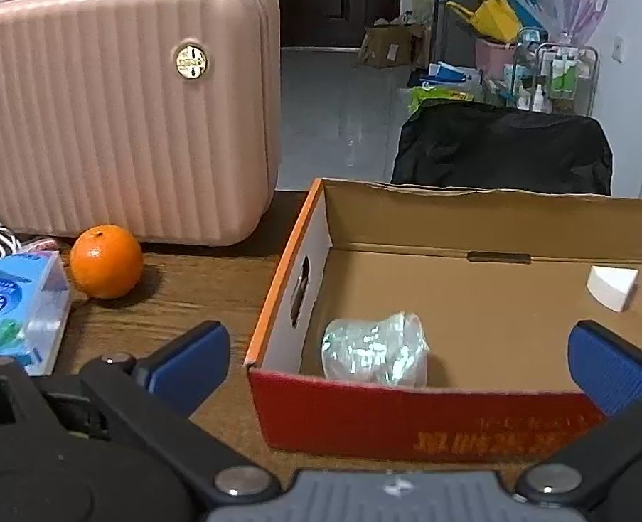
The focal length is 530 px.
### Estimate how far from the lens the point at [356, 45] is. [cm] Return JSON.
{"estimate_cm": 451}

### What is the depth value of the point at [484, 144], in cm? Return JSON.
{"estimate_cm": 117}

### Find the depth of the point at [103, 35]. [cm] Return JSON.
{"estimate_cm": 37}

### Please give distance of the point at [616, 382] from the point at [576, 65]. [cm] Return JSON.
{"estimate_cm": 188}

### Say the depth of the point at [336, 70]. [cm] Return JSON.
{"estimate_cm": 397}

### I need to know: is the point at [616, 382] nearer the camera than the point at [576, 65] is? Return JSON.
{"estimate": true}

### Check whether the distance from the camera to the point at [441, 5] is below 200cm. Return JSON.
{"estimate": false}

